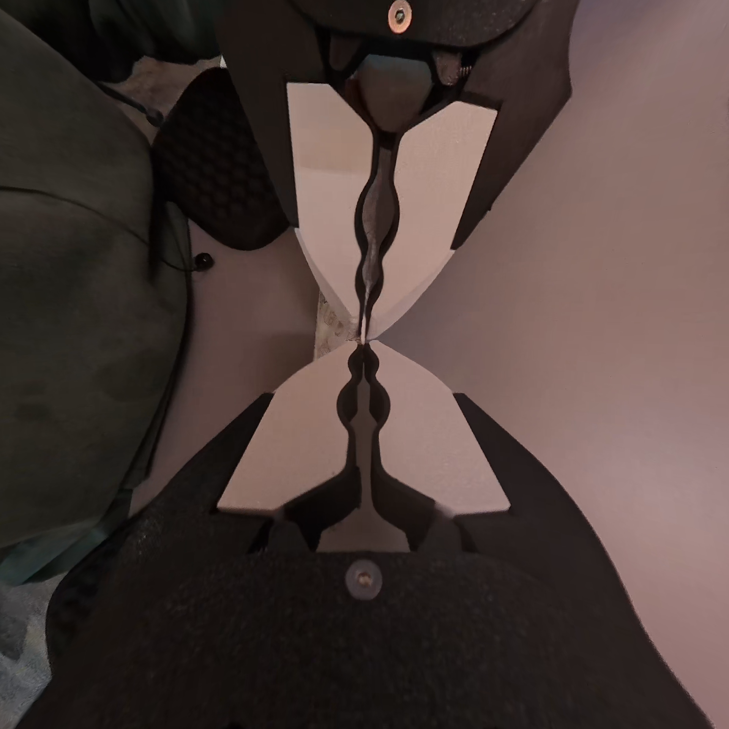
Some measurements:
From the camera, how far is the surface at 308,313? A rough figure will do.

about 0.23 meters

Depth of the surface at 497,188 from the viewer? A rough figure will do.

about 0.10 meters

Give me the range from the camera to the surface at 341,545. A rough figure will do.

about 0.20 meters

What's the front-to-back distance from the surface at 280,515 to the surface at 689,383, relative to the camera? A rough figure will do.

about 0.10 meters

